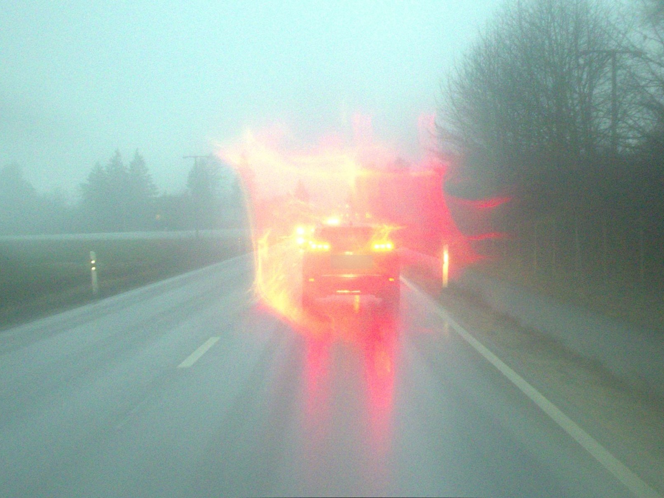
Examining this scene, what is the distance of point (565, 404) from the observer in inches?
475

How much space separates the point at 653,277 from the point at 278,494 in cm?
3113

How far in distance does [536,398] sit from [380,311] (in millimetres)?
11680

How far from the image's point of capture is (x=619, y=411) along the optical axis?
1248cm

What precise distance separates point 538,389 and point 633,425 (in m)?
1.62

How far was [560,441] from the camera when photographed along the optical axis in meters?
10.4

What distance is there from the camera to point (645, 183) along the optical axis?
3596 centimetres

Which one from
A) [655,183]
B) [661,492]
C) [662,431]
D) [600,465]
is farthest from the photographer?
[655,183]

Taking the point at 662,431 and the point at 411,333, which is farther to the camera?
the point at 411,333

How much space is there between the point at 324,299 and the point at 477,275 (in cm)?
1095

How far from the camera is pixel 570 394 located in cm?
1322

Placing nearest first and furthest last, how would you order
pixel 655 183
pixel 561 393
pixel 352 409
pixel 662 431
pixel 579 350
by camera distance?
pixel 662 431, pixel 561 393, pixel 579 350, pixel 352 409, pixel 655 183

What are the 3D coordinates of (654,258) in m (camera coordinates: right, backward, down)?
(8.52, -37.49, 0.25)

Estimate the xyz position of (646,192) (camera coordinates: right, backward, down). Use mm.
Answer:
(7924, -35699, -1411)

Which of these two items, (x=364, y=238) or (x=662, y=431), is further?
(x=364, y=238)

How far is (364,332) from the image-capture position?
80.2 ft

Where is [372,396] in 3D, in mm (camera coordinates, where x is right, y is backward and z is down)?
(690, -24364, 2507)

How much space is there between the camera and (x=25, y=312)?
27.0 metres

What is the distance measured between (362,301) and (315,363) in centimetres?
132

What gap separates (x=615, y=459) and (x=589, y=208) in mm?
34879

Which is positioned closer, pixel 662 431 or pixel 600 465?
pixel 600 465

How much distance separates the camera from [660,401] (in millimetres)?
12922

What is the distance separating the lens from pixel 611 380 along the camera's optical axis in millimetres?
14695
